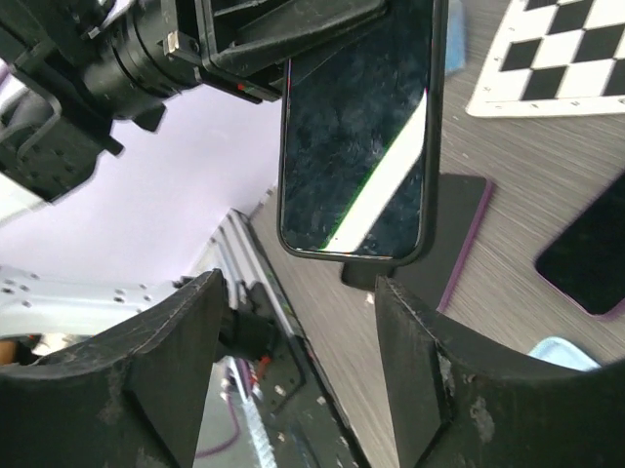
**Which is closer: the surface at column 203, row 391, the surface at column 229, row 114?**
The surface at column 203, row 391

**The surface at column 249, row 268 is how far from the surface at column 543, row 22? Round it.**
51 centimetres

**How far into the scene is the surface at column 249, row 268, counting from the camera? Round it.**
70 centimetres

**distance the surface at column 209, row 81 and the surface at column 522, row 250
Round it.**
30 centimetres

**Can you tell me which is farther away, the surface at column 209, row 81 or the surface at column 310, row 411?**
The surface at column 310, row 411

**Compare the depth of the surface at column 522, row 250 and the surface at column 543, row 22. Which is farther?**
The surface at column 543, row 22

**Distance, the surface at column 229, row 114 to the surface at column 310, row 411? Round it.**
49 centimetres

